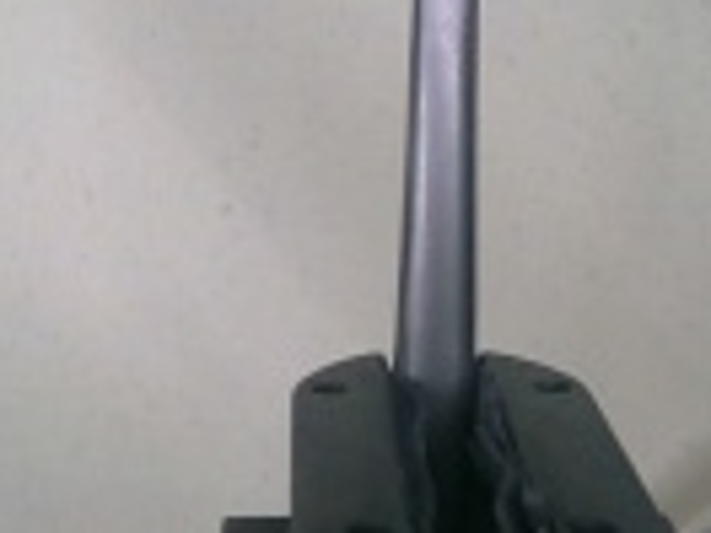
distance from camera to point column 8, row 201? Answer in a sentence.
From the viewpoint of this photo, point column 8, row 201 is 19.1 centimeters away.

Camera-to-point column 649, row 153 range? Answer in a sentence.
Seen from the camera, point column 649, row 153 lies at a depth of 17.3 centimeters.

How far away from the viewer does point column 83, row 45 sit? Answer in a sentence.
The distance between the lens and point column 83, row 45 is 19.1 centimeters.

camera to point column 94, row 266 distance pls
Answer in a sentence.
Seen from the camera, point column 94, row 266 lies at a depth of 18.8 centimeters.

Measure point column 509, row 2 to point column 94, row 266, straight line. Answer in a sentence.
From point column 509, row 2 to point column 94, row 266 it is 7.6 centimeters.

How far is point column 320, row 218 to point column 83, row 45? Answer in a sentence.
The 3D distance between point column 320, row 218 and point column 83, row 45 comes to 4.8 centimeters.

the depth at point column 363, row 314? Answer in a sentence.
Point column 363, row 314 sits 17.9 centimeters from the camera.

